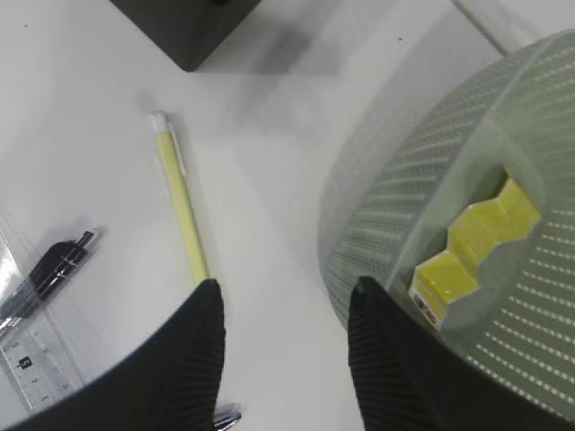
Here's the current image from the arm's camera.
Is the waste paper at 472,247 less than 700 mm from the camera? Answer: Yes.
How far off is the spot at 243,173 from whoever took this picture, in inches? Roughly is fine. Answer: 10 in.
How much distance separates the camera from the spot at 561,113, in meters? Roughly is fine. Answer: 0.29 m.
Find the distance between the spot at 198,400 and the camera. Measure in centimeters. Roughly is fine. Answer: 9 cm.
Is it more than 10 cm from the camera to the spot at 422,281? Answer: Yes.
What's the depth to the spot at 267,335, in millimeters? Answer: 269 mm.
